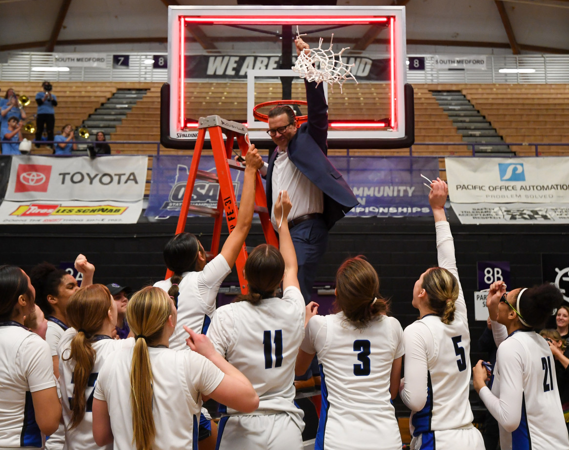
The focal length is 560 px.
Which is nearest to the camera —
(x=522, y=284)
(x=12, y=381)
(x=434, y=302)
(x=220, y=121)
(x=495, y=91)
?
(x=12, y=381)

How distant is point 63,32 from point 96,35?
1153 millimetres

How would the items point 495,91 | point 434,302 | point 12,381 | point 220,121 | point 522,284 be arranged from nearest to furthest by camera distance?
point 12,381 → point 434,302 → point 220,121 → point 522,284 → point 495,91

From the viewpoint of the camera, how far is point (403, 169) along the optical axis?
9.51m

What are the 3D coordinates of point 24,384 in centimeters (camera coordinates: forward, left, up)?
(254, 117, -72)

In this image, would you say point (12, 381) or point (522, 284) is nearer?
point (12, 381)

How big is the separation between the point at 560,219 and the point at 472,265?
170cm

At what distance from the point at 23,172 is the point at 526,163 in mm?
8565

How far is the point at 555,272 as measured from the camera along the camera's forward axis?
8.93 m

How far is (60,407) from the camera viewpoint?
257 centimetres

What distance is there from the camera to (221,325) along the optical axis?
262 cm

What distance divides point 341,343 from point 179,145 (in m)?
2.93

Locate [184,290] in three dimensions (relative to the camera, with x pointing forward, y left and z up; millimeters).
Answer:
(3087, 547, -359)

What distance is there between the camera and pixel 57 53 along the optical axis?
19.4 m

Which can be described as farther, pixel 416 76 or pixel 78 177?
pixel 416 76

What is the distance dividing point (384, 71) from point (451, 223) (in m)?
4.46

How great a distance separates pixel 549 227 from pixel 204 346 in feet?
26.8

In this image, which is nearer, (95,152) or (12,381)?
(12,381)

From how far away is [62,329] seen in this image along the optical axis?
131 inches

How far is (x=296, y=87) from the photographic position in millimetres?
5578

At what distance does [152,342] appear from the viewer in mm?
2424

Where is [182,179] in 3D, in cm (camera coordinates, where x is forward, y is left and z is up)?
(953, 173, 76)

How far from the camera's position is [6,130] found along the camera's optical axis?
12.3 metres
